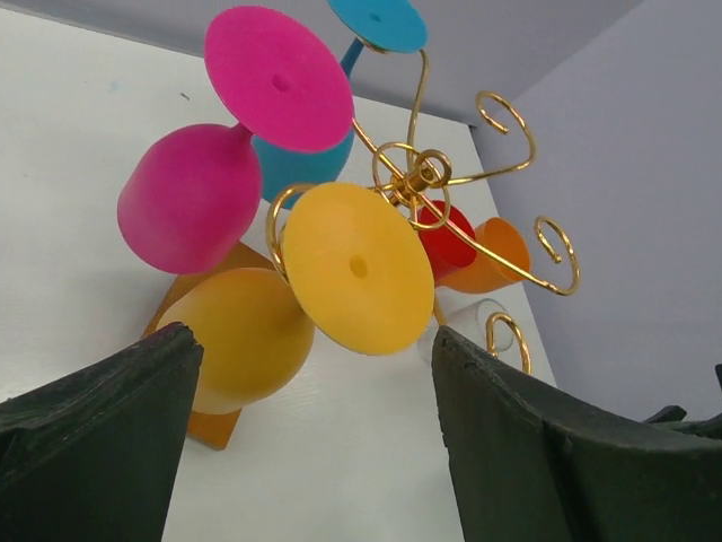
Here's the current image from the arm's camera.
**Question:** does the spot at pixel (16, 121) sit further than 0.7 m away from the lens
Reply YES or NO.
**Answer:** NO

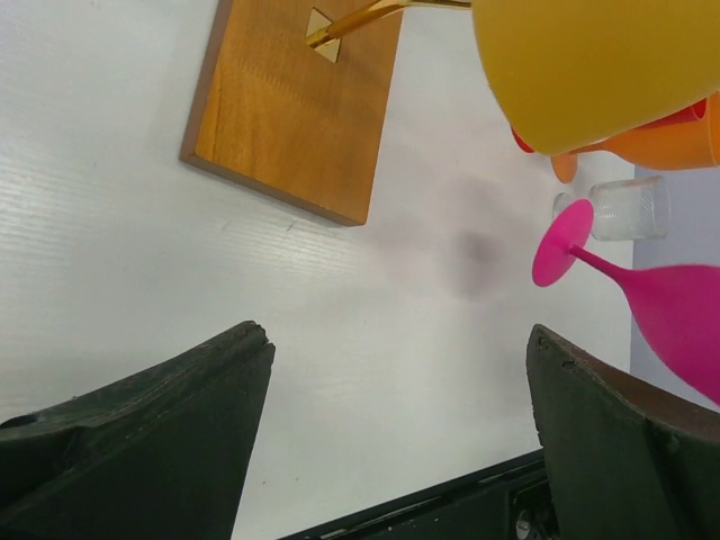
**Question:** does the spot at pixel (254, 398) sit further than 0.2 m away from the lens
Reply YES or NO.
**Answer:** NO

